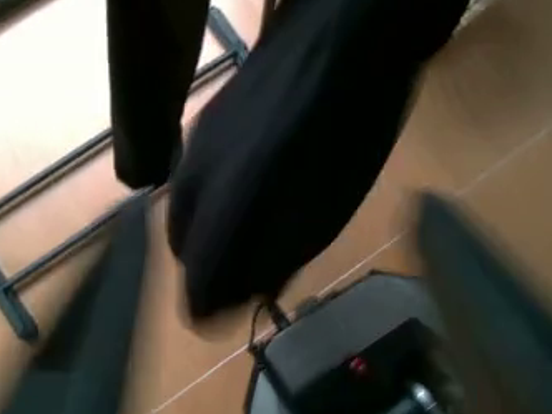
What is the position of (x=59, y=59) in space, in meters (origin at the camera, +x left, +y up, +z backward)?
(0.492, 0.334, -1.211)

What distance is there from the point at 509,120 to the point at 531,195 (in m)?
0.185

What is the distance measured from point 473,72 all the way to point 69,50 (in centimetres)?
94.6

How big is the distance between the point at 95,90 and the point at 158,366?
24.69 inches

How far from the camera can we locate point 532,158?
1320 mm

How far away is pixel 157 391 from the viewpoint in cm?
111.8

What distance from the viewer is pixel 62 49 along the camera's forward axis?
1215mm

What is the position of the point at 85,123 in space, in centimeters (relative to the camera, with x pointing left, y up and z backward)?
(42.6, 18.6, -119.5)

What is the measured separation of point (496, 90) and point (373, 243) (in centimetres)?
48.4

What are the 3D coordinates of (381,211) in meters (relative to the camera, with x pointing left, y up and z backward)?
(-0.236, -0.012, -1.251)

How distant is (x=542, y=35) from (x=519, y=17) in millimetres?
72

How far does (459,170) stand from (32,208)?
969 mm

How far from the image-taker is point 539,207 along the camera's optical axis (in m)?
1.301

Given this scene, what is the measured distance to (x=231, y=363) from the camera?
114.2cm

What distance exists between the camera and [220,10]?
4.092 ft

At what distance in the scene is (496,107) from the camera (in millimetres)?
1330

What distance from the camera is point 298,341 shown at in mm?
1019

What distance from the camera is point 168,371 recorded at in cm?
112.7
